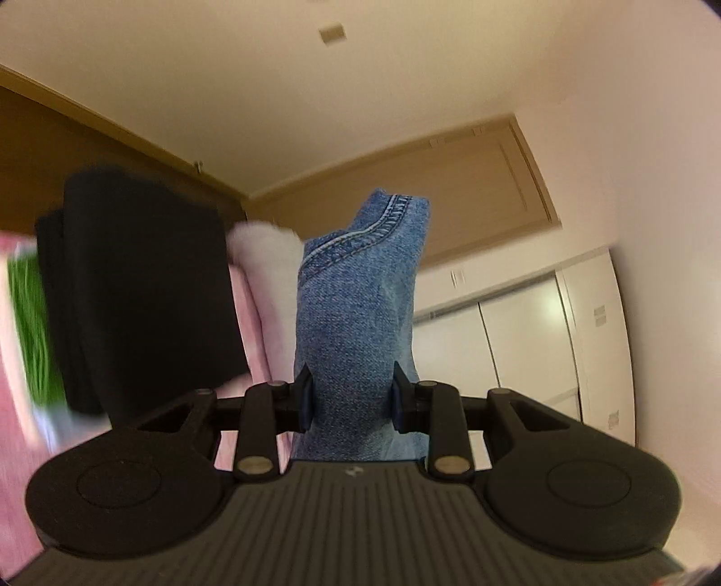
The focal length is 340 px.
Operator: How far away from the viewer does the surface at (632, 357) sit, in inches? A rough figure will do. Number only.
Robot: 74
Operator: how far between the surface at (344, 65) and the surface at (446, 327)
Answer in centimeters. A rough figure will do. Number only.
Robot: 164
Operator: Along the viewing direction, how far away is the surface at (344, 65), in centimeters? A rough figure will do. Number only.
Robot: 123
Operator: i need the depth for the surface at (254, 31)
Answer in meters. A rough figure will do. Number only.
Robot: 0.88
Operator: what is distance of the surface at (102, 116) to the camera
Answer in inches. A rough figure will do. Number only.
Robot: 36
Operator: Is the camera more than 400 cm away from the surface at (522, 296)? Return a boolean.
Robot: false
